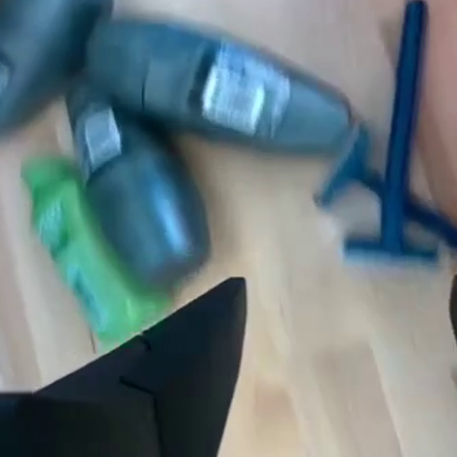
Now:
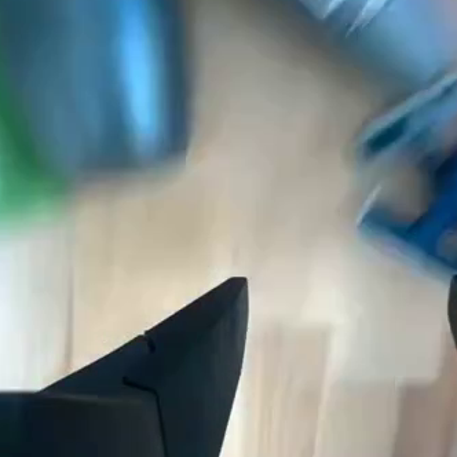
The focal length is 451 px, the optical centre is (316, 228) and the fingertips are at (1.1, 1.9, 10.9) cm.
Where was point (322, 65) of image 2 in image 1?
[279, 162]
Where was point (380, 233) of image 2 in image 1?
[356, 253]
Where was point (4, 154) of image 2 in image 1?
[129, 291]
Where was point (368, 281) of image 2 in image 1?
[375, 293]
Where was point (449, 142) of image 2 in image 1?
[380, 166]
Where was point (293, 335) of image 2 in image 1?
[342, 353]
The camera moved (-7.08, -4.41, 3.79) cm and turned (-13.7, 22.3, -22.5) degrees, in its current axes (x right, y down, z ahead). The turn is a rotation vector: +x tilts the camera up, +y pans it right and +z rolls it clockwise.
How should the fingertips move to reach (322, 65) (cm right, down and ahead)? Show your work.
Same point in image 1: (279, 162)
Lens distortion: small
Without the rotation = (279, 162) rotated by (13.7, -22.3, 22.5) degrees = (140, -16)
Shift in x = 140 - 322 = -182 px
Pixels from centre = 140 - 316 = -176 px
Depth = (focal length × move right - pixels from centre × move ahead) / shift = (451 × (-7.08) - (-176) × 3.79) / (-182) = (-3193.08 - (-667.04)) / (-182) = -2526.04 / (-182) = 13.9 cm
Right of the camera = (x - centre x) × depth / focal length = (322 - 316) × 13.9 / 451 = 0.2 cm
Down from the camera = (y - centre y) × depth / focal length = (65 - 228) × 13.9 / 451 = -5.0 cm
Offset = (right, down, depth) - fingertips = (0.2, -5.0, 13.9) - (1.1, 1.9, 10.9) = (-0.9, -6.9, 3.0) cm
Between the fingers? no
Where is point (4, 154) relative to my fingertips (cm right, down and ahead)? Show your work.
Same point in image 1: (129, 291)
Lens distortion: small
Without the rotation = (129, 291) rotated by (13.7, -22.3, 22.5) degrees = (-124, 43)
Shift in x = -124 - 4 = -128 px
Pixels from centre = -124 - 316 = -440 px
Depth = (focal length × move right - pixels from centre × move ahead) / shift = (451 × (-7.08) - (-440) × 3.79) / (-128) = (-3193.08 - (-1667.6)) / (-128) = -1525.48 / (-128) = 11.9 cm
Right of the camera = (x - centre x) × depth / focal length = (4 - 316) × 11.9 / 451 = -8.2 cm
Down from the camera = (y - centre y) × depth / focal length = (154 - 228) × 11.9 / 451 = -2.0 cm
Offset = (right, down, depth) - fingertips = (-8.2, -2.0, 11.9) - (1.1, 1.9, 10.9) = (-9.3, -3.9, 1.0) cm
Between the fingers? no
